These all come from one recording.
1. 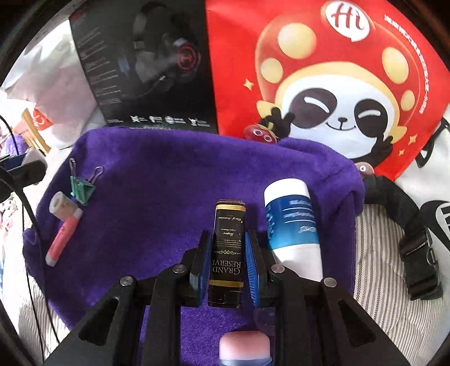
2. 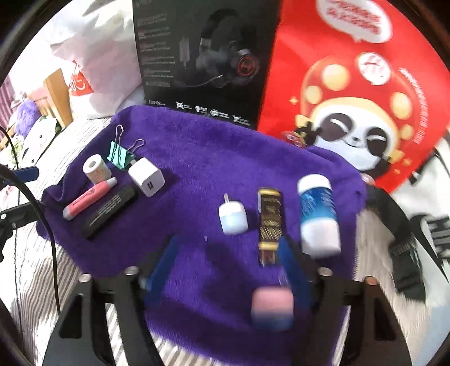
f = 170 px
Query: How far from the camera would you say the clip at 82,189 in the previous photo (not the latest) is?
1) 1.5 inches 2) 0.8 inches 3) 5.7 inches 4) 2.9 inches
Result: 3) 5.7 inches
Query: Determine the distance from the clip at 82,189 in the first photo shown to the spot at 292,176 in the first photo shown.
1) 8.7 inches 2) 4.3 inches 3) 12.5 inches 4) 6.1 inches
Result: 1) 8.7 inches
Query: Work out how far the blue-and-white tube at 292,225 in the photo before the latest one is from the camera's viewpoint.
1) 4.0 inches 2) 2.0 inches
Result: 1) 4.0 inches
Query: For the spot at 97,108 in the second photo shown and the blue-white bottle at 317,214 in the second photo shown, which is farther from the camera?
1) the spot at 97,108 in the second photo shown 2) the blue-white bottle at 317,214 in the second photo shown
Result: 1) the spot at 97,108 in the second photo shown
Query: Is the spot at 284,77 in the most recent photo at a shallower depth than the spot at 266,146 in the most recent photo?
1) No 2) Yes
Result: 2) Yes
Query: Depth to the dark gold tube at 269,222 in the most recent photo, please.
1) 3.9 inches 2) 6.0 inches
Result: 2) 6.0 inches
